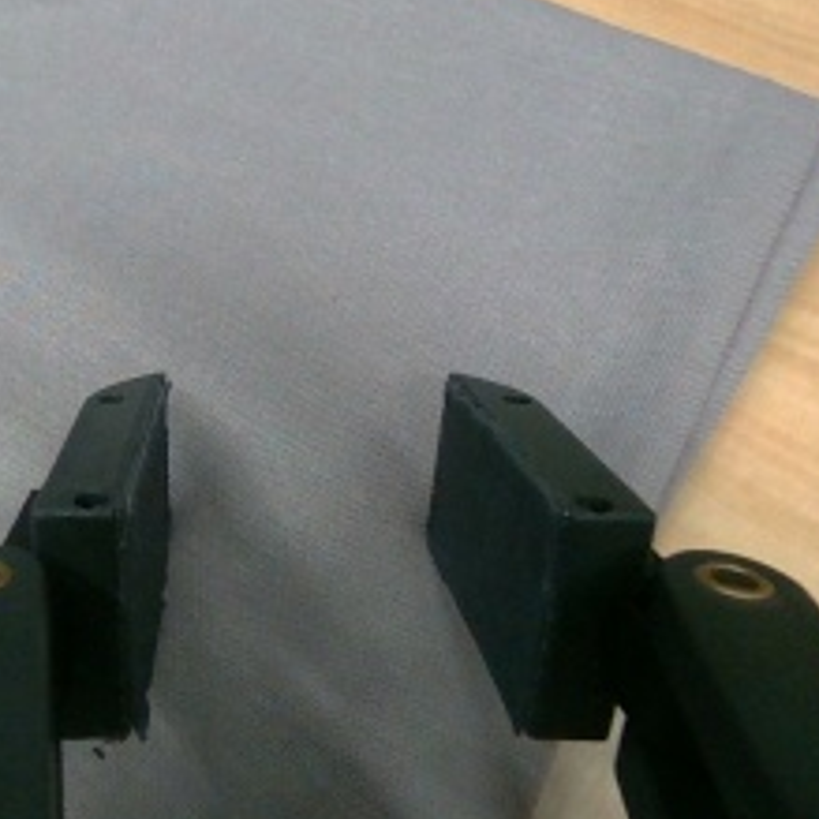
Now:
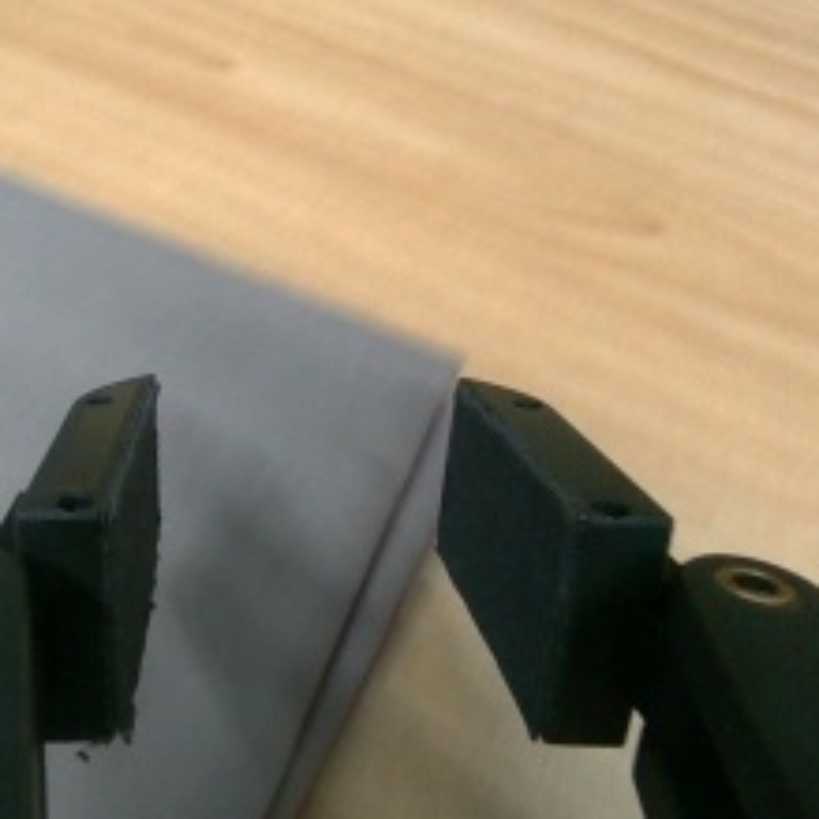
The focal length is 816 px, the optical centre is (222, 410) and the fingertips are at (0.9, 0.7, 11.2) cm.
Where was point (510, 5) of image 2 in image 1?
out of view
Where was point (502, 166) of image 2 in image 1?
[810, 10]
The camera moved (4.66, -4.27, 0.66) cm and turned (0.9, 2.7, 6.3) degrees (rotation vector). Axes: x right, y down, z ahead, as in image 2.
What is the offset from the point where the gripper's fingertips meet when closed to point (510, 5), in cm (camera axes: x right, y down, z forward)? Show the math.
Match in image 1: out of view, so can't triangulate
Estimated depth ≈ 19.5 cm
Right of the camera = (x − centre x) × depth / focal length = (510 − 222) × 19.5 / 816 = 6.9 cm
Down from the camera = (y − centre y) × depth / focal length = (5 − 410) × 19.5 / 816 = -9.7 cm
From the fingertips = (right, down, depth) − fingertips = (6.9, -9.7, 19.5) − (0.9, 0.7, 11.2) = (6.0, -10.4, 8.3) cm
Between the fingers? no
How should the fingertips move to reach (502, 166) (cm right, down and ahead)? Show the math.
Match in image 1: (810, 10)
Lens distortion: small
With the camera's turn undone = (810, 10) rotated by (-0.9, -2.7, -6.3) degrees = (705, -20)
Shift in x = 705 − 502 = 203 px
Pixels from centre = 705 − 222 = 483 px
Depth = (focal length × move right − pixels from centre × move ahead) / shift = (816 × 4.66 − 483 × 0.66) / 203 = (3802.56 − 318.78) / 203 = 3483.78 / 203 = 17.2 cm
Right of the camera = (x − centre x) × depth / focal length = (502 − 222) × 17.2 / 816 = 5.9 cm
Down from the camera = (y − centre y) × depth / focal length = (166 − 410) × 17.2 / 816 = -5.1 cm
From the fingertips = (right, down, depth) − fingertips = (5.9, -5.1, 17.2) − (0.9, 0.7, 11.2) = (5.0, -5.8, 6.0) cm
Between the fingers? no
